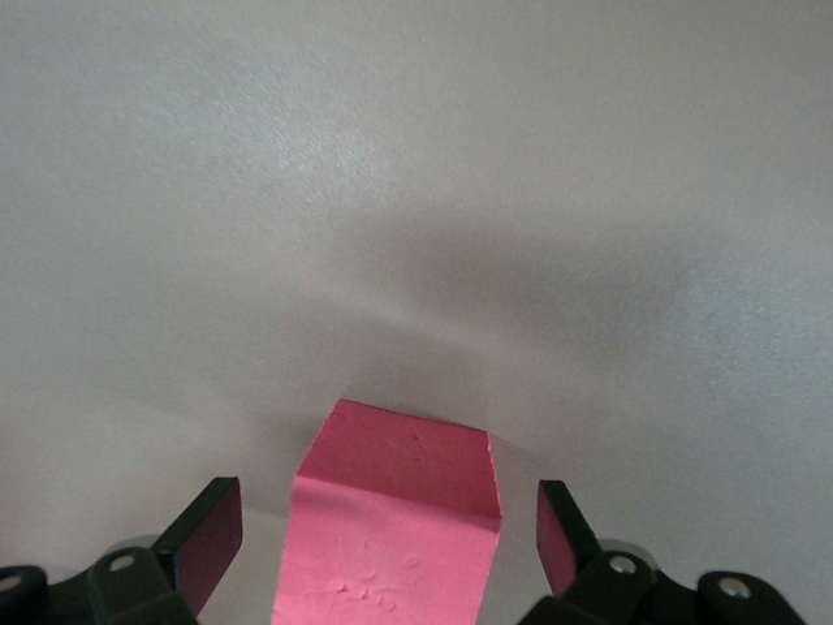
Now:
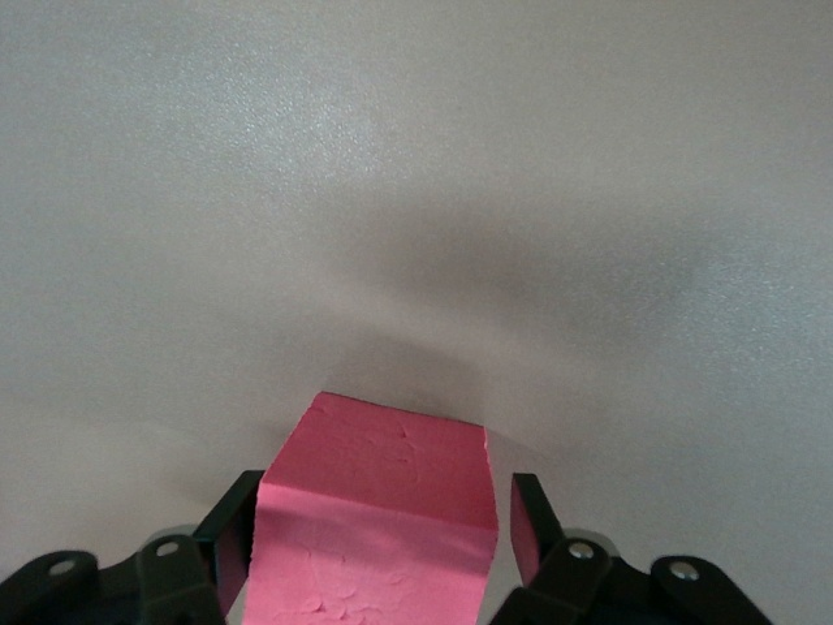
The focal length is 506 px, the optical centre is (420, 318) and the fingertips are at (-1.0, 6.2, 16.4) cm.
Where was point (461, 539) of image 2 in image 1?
[469, 528]
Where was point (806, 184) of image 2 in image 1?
[773, 218]
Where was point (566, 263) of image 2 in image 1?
[562, 286]
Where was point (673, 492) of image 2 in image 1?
[659, 493]
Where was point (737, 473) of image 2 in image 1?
[716, 475]
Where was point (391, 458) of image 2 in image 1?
[406, 457]
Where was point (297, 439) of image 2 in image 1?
[323, 439]
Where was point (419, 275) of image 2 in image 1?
[431, 295]
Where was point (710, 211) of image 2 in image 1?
[689, 241]
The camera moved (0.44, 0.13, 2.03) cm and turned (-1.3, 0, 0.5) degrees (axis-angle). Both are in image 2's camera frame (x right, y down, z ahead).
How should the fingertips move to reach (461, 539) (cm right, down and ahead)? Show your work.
In image 1: (469, 528)
Lens distortion: small
With the camera's turn undone = (469, 528) rotated by (1.3, 0, -0.5) degrees = (470, 514)
Parallax in y = 514 - 539 = -25 px
Pixels from centre = 514 - 318 = 196 px
Depth = (focal length * move down - pixels from centre * move ahead) / parallax = (506 * 0.13 - 196 * 2.03) / (-25) = (65.78 - 397.88) / (-25) = -332.1 / (-25) = 13.3 cm
Right of the camera = (x - centre x) * depth / focal length = (461 - 420) * 13.3 / 506 = 1.1 cm
Down from the camera = (y - centre y) * depth / focal length = (539 - 318) * 13.3 / 506 = 5.8 cm
From the fingertips = (right, down, depth) - fingertips = (1.1, 5.8, 13.3) - (-1.0, 6.2, 16.4) = (2.1, -0.4, -3.1) cm
Would closing now pinch that exact spot? maybe
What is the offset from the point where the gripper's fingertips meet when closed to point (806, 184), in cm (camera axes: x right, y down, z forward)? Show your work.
In image 1: (773, 218)
Lens distortion: small
With the camera's turn undone = (773, 218) rotated by (1.3, 0, -0.5) degrees = (774, 203)
Parallax in x = 774 - 806 = -32 px
Pixels from centre = 774 - 420 = 354 px
Depth = (focal length * move right - pixels from centre * move ahead) / parallax = (506 * 0.44 - 354 * 2.03) / (-32) = (222.64 - 718.62) / (-32) = -495.98 / (-32) = 15.5 cm
Right of the camera ≈ 12.0 cm
Down from the camera ≈ -4.2 cm
From the fingertips = (right, down, depth) - fingertips = (12.0, -4.2, 15.5) - (-1.0, 6.2, 16.4) = (13.0, -10.4, -0.9) cm
Would closing now pinch that exact spot? no
